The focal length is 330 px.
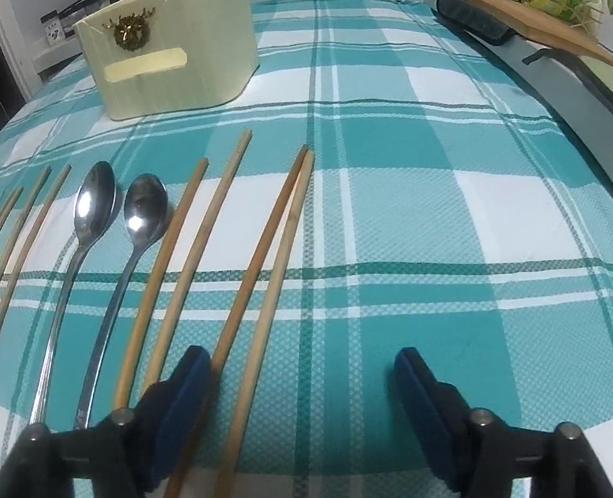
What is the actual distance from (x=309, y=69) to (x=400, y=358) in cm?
30.9

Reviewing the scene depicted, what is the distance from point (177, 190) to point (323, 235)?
0.356 ft

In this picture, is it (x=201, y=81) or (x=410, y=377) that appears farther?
(x=201, y=81)

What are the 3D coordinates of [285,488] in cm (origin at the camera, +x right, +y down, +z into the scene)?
(-0.8, 9.3, 10.4)

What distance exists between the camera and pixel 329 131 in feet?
0.785

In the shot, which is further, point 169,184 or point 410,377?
point 169,184

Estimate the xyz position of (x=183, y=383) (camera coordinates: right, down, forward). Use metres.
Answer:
(-0.038, 0.041, 0.091)

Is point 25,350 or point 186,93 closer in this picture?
point 25,350

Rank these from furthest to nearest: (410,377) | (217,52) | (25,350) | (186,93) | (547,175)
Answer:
(186,93) → (217,52) → (547,175) → (25,350) → (410,377)

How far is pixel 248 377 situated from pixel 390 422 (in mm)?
63

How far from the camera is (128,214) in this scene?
7.10 inches

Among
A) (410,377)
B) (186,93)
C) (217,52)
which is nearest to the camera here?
(410,377)

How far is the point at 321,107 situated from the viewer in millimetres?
263

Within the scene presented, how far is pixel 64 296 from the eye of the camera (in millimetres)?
163

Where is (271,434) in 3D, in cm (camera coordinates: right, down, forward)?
(-1.4, 7.5, 11.8)

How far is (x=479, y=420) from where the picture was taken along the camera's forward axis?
0.070m

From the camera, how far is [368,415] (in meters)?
0.120

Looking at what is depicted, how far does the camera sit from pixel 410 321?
0.475ft

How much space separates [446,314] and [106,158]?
0.293m

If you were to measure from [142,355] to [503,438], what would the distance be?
15.3 cm

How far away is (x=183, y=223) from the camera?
0.192 meters

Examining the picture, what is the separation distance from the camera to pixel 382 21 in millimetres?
444

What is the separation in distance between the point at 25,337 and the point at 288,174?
206 mm
